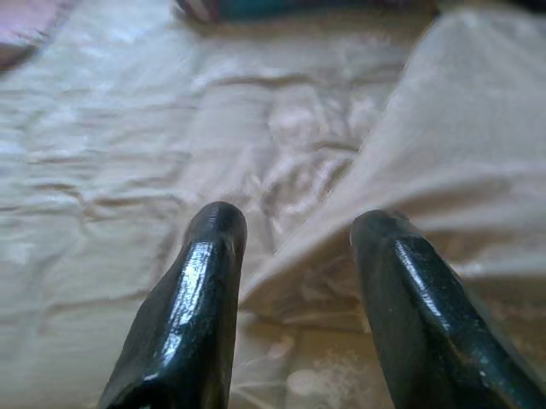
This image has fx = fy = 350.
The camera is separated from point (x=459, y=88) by 44.9cm.
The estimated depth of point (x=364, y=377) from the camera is 31.5cm.
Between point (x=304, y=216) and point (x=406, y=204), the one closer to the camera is point (x=406, y=204).
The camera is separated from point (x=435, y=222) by 29.8cm.
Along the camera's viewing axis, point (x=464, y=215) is 29.9cm out.
